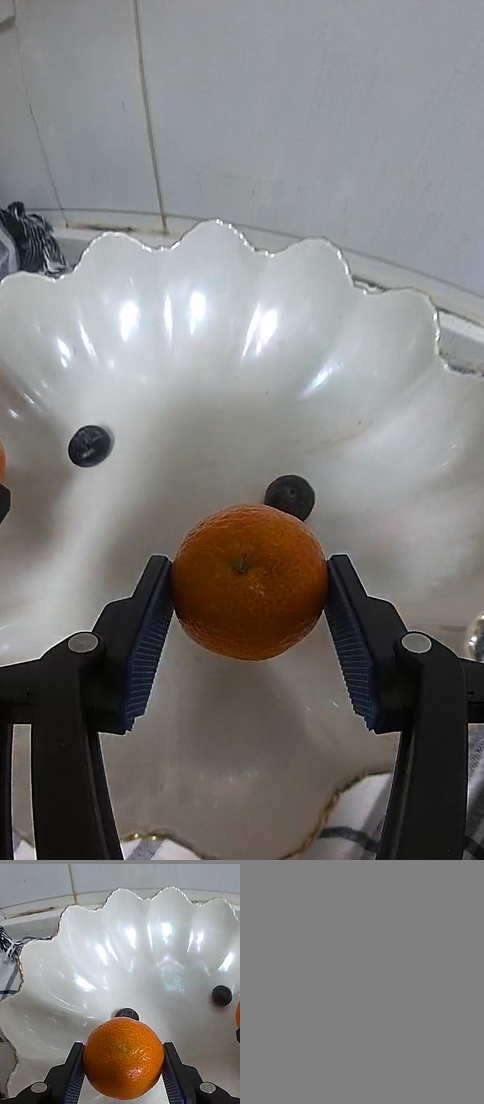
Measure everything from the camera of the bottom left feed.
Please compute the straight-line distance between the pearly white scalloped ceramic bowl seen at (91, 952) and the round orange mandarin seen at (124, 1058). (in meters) Approximately 0.140 meters.
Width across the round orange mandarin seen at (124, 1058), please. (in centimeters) Approximately 4.2 centimeters.
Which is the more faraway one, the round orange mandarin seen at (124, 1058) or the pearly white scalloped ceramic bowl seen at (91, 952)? The pearly white scalloped ceramic bowl.
